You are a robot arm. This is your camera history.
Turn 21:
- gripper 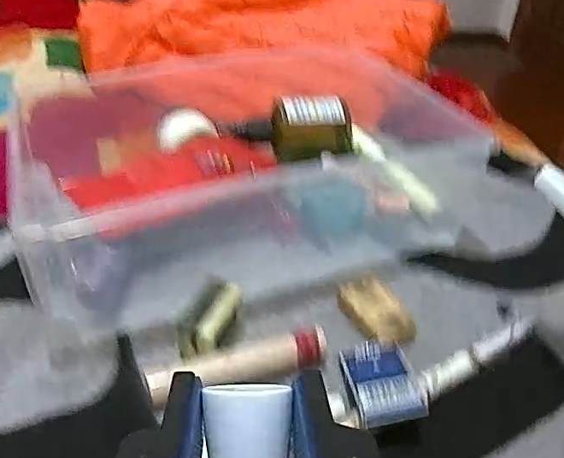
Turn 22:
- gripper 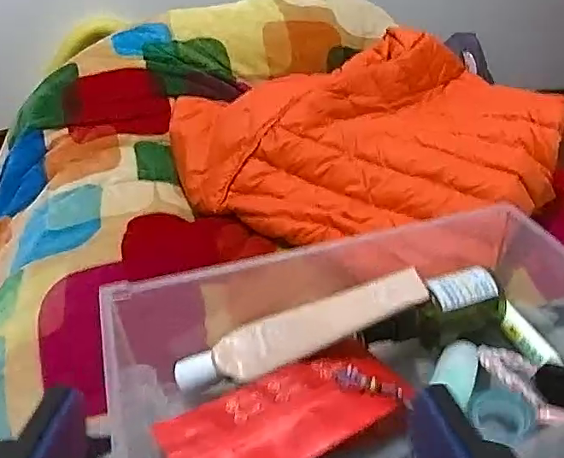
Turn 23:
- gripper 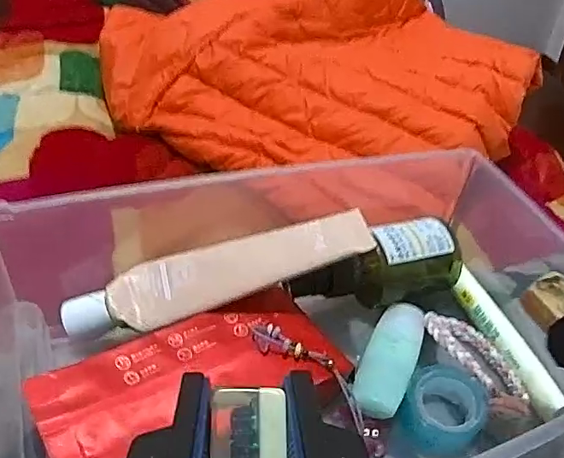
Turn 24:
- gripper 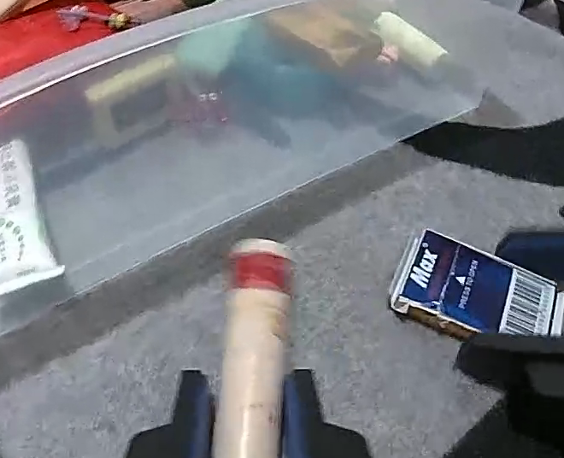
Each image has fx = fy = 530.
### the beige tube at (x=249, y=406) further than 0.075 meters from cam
yes

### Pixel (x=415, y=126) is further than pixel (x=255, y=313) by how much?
approx. 0.061 meters

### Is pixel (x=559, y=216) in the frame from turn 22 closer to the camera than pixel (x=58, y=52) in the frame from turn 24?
no

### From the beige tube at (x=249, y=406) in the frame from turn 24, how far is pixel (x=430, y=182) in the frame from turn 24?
approx. 0.103 meters

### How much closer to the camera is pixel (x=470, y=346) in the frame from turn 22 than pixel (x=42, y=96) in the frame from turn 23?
0.240 meters

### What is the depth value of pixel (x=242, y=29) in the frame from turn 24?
approx. 0.104 meters

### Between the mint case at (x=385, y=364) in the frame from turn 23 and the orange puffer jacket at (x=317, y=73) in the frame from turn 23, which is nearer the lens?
the mint case

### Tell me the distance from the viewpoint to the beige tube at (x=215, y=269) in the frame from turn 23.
approx. 0.227 meters

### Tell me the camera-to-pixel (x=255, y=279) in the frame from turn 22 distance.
approx. 0.282 meters

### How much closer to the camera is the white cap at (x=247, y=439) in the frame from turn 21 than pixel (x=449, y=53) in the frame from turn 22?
0.595 meters

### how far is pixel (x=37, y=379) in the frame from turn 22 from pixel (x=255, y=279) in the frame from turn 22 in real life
approx. 0.235 meters

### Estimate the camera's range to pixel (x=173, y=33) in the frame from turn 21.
approx. 0.605 meters

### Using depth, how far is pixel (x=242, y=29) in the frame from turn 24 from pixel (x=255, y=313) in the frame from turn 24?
approx. 0.066 meters

